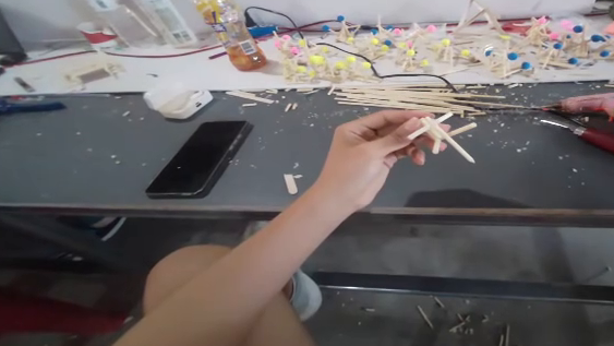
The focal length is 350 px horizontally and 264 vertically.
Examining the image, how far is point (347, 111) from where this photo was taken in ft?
1.781

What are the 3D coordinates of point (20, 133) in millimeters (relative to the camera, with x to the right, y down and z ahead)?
(-495, -108, 768)

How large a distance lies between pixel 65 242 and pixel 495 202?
88.9 cm

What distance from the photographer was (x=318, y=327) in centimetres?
108.3

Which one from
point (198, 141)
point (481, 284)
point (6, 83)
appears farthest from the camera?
point (6, 83)

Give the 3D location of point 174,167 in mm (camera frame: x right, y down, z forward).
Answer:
(-174, -16, 546)

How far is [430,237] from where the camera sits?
1.100 meters

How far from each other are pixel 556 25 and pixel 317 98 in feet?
1.716

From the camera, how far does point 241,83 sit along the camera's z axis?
68.7cm

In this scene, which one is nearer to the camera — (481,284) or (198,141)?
(198,141)

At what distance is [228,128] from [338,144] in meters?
0.299

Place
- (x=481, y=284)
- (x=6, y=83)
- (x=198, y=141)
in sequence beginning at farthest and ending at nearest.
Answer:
1. (x=6, y=83)
2. (x=481, y=284)
3. (x=198, y=141)

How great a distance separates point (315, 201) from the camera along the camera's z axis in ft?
1.026

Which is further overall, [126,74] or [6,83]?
[6,83]

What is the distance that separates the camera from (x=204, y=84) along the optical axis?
0.695 m

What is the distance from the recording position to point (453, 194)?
0.388 meters

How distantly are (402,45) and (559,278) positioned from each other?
3.018 feet

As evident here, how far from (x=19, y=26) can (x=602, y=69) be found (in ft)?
4.823

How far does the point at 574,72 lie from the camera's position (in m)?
0.456

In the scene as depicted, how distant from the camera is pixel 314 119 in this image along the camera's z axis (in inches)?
21.75

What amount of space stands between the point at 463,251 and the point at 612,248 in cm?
44.0

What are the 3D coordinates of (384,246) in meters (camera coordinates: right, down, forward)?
(0.241, 0.295, 1.136)
